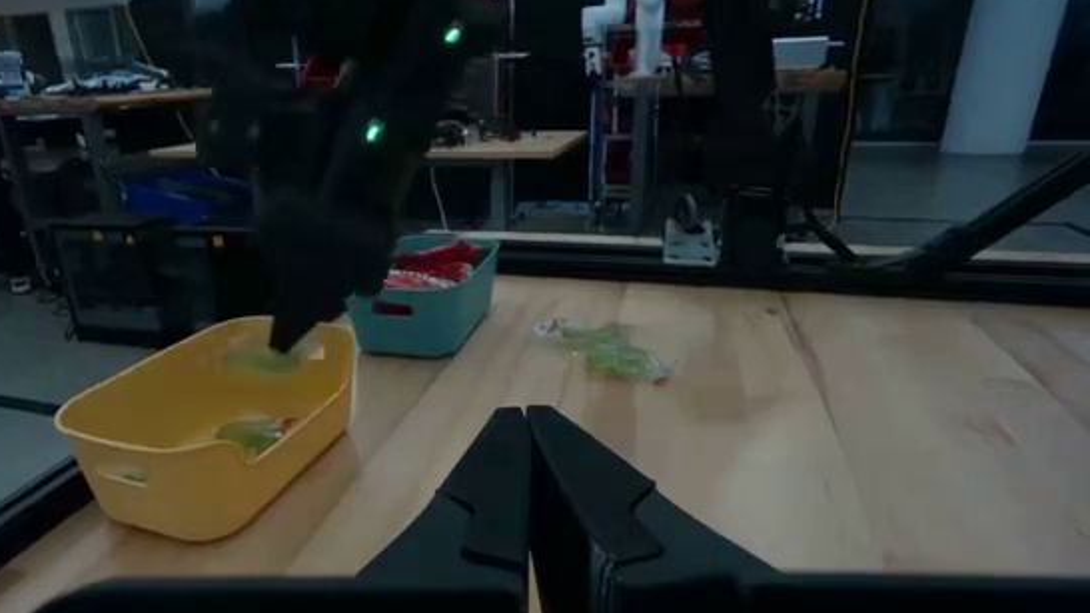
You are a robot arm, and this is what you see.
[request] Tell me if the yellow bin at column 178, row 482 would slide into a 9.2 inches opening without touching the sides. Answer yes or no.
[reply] Yes.
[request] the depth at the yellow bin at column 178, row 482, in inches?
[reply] 11.3 inches.
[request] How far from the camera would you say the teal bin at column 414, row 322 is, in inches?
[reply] 19.0 inches.
